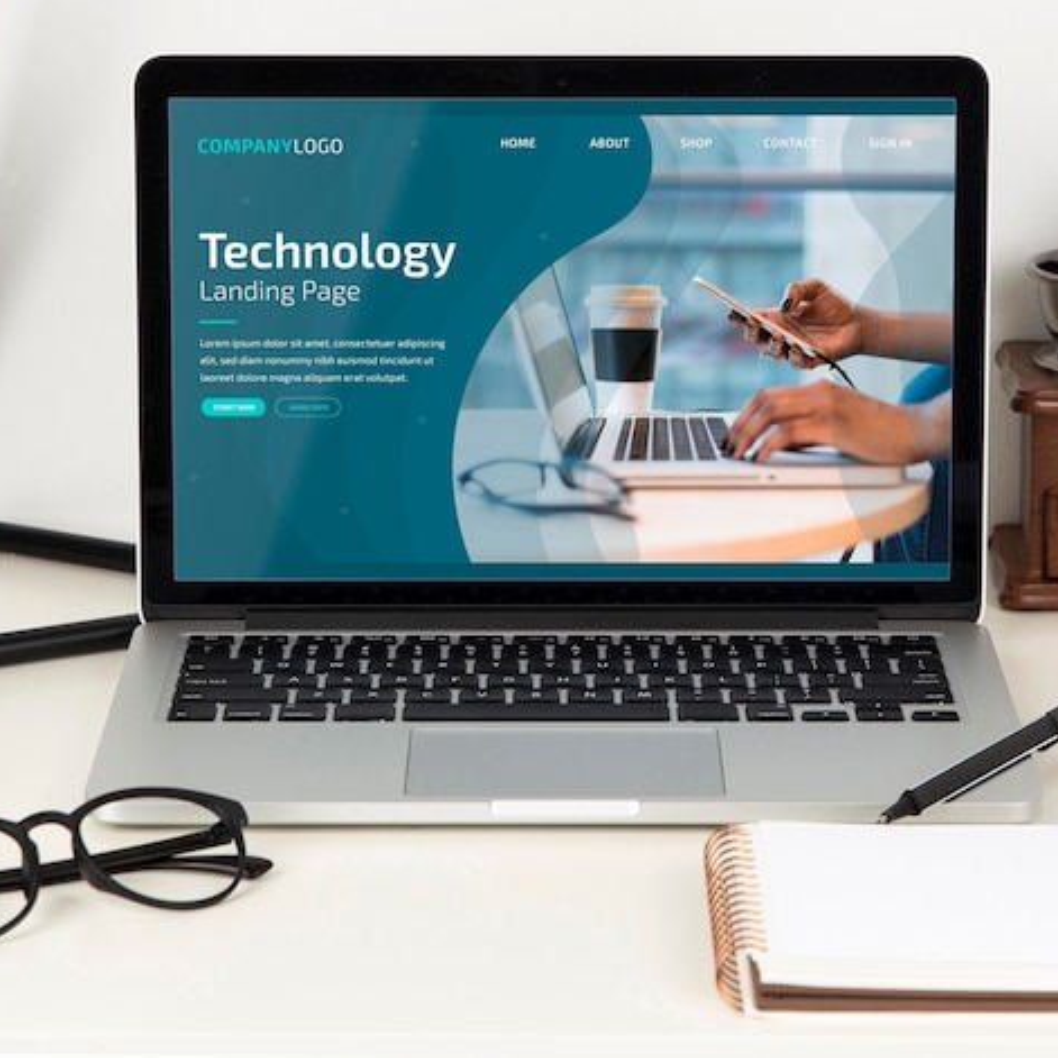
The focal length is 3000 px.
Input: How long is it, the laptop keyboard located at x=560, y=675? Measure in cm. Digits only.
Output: 27.4
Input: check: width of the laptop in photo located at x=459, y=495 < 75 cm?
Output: Yes
